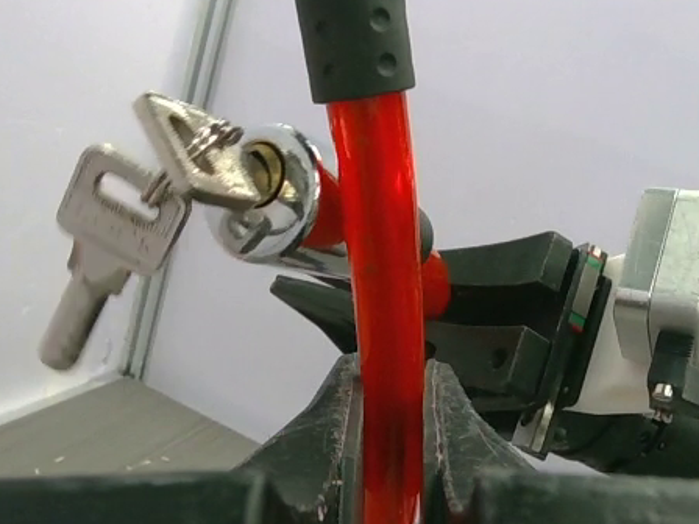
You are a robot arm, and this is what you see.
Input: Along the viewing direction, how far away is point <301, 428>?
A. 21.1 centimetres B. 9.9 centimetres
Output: B
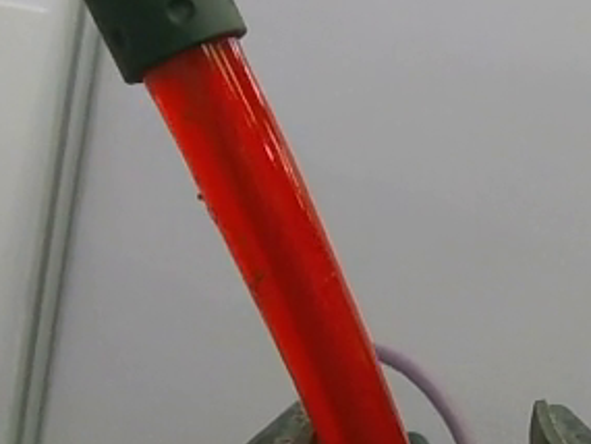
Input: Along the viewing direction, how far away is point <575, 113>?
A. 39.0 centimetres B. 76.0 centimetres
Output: B
